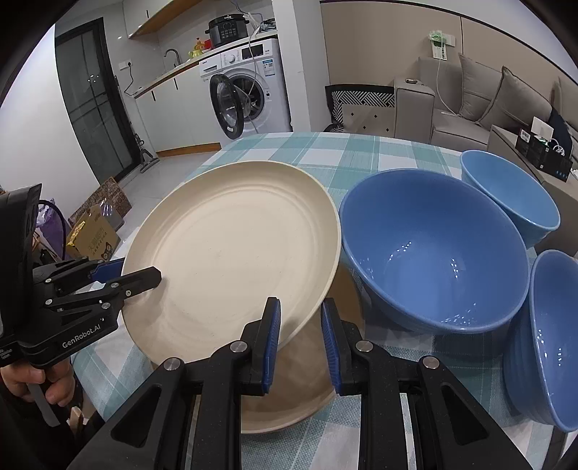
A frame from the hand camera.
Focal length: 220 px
Is the spot at 262,75 more in the foreground than the spot at 281,434? Yes or no?
no

Is the camera more than 28cm away from the spot at 454,162? Yes or no?
yes

What's the distance to the spot at 276,167 from the camera position? Reply in plain English.
The depth is 19.9cm.

Estimate how far from the lens the spot at 186,309 is. Reply in plain English.
Roughly 15.7cm from the viewpoint.

Measured from the camera, is the spot at 358,148 farther than the spot at 347,369? Yes or no?
yes

